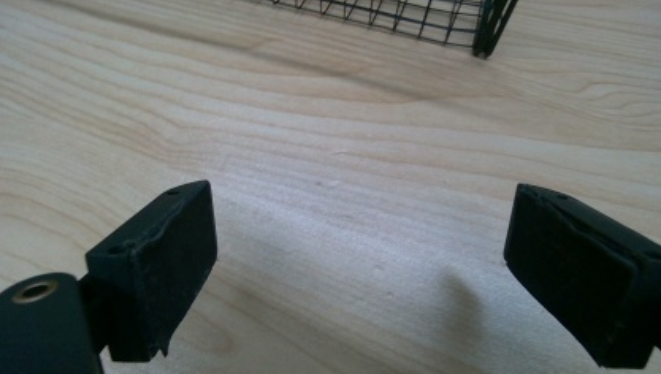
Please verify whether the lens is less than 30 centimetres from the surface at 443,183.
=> yes
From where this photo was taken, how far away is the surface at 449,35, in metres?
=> 0.174 metres
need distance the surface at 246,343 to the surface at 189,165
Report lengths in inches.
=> 2.7 inches
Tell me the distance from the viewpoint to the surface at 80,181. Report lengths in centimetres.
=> 12.9 centimetres
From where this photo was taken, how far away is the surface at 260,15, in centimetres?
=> 18.1 centimetres
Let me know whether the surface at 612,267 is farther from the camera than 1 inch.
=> yes
